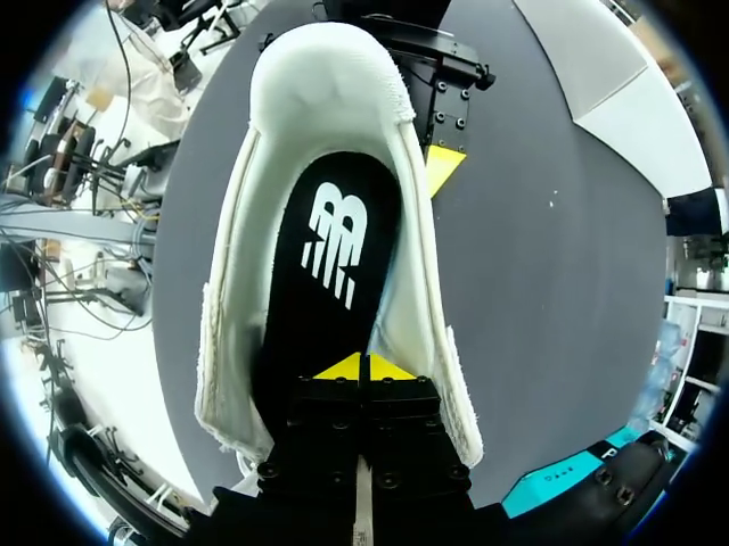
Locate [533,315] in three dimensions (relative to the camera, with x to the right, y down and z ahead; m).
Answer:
(0.131, 0.037, 0.154)

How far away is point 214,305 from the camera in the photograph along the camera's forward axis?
7.4 centimetres

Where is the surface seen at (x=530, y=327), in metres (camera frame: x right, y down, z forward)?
(0.128, 0.046, 0.154)

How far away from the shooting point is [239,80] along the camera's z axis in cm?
16.1

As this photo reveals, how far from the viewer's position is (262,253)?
4.13 inches

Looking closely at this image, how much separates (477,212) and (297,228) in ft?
0.396

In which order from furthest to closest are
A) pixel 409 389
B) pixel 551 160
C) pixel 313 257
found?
pixel 551 160 → pixel 313 257 → pixel 409 389

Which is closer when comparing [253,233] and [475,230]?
[253,233]

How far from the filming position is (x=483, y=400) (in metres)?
0.155

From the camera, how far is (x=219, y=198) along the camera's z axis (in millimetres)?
160

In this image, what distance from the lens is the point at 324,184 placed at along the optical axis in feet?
0.373

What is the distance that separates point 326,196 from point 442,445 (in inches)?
4.55

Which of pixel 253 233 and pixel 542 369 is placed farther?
pixel 542 369

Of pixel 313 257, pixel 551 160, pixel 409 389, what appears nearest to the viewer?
pixel 409 389

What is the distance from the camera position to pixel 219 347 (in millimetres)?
75

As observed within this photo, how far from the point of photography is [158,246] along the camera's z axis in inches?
6.44

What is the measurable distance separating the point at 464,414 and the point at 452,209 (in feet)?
0.417

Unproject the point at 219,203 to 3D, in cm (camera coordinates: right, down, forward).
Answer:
(-11.6, -5.1, 16.0)

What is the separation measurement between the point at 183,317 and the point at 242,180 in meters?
0.161

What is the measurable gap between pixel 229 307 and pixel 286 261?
4.2 centimetres

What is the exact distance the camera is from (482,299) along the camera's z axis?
0.507 feet

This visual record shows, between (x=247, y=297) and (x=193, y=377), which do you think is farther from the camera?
(x=193, y=377)

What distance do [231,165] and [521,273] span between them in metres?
0.240
